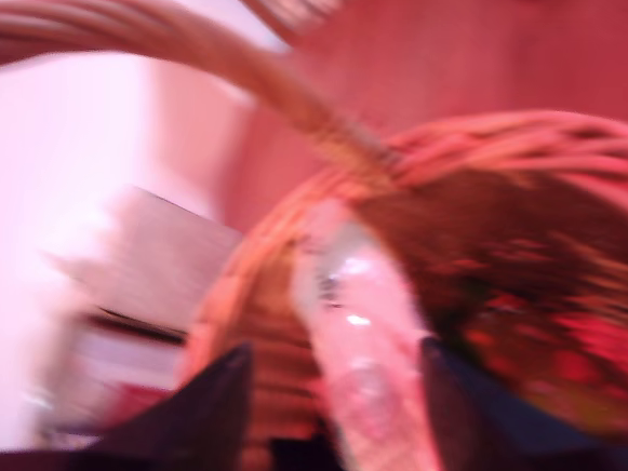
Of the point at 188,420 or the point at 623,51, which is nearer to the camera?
the point at 188,420

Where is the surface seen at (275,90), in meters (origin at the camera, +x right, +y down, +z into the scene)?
(-0.011, -0.040, 0.135)

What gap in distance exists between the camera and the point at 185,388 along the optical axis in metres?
0.103

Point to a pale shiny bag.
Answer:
(359, 341)

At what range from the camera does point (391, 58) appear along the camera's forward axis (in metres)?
0.426

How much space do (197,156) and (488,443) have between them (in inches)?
21.68

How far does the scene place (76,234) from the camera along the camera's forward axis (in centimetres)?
48.8

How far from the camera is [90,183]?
0.506 meters

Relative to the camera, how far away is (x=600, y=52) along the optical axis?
10.48 inches

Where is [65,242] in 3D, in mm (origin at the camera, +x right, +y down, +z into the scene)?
(-242, 7, 481)

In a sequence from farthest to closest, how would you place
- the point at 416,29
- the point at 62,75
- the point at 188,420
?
the point at 62,75 → the point at 416,29 → the point at 188,420

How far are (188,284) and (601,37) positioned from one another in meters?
0.361

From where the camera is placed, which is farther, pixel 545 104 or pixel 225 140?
pixel 225 140

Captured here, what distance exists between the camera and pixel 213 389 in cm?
10.3

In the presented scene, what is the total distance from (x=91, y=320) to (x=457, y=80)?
13.96 inches

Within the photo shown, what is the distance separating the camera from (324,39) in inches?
21.50

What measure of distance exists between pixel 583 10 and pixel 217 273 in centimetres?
35.2

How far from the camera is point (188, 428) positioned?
0.089m
